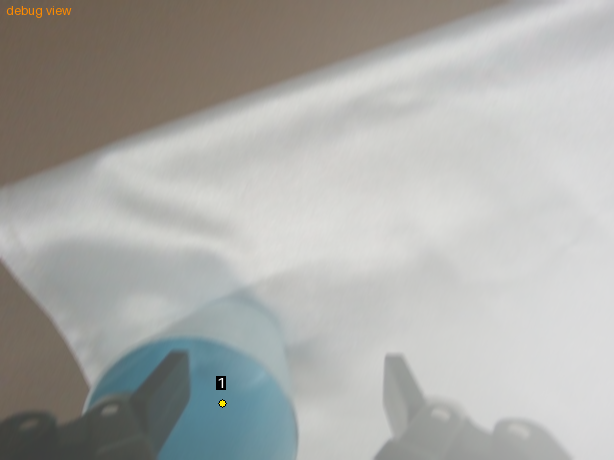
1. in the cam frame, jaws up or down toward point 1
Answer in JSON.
{"value": "down"}
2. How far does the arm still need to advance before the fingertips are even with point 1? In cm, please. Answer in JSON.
{"value_cm": 3.6}
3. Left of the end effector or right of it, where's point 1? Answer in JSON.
{"value": "left"}
